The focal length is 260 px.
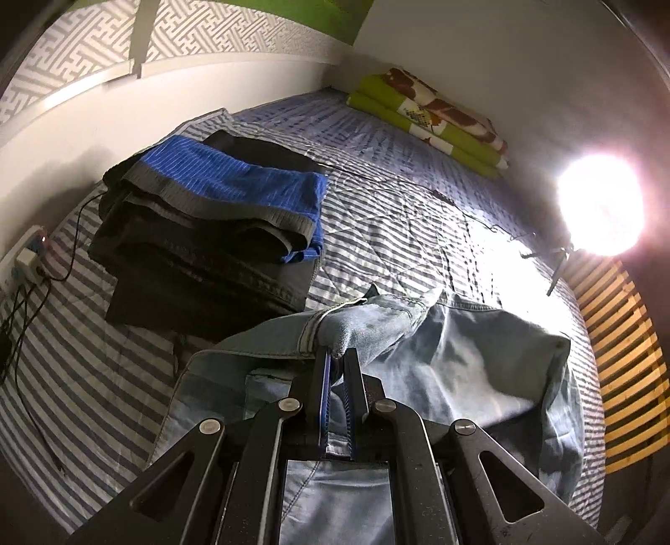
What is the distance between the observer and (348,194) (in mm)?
477

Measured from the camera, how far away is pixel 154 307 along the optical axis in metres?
0.211

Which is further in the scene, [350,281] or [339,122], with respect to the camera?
[339,122]

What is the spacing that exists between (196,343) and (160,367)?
4.7cm

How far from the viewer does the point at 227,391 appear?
0.211m

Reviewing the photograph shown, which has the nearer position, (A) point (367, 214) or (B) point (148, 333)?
(B) point (148, 333)

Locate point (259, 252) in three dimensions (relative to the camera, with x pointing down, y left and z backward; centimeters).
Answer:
(-2.8, 6.2, -20.9)

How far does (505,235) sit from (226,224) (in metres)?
0.768

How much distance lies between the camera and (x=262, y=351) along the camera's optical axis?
0.154m

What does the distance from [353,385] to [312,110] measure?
1.029m

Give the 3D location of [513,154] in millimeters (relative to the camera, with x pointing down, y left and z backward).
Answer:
(-814, -1116, -1167)

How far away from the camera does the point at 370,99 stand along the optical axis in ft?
3.511

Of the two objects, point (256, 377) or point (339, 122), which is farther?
point (339, 122)

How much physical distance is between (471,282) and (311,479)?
412 millimetres

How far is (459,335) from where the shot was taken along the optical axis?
1.069ft

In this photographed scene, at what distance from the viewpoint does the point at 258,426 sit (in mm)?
64

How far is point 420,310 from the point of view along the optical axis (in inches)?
8.77

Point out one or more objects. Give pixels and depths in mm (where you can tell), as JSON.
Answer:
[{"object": "power strip", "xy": [10, 267]}, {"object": "folded green floral blanket", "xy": [427, 118], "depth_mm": 1036}, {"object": "bright lamp", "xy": [599, 206]}, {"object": "striped bed sheet", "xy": [398, 218], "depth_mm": 479}]
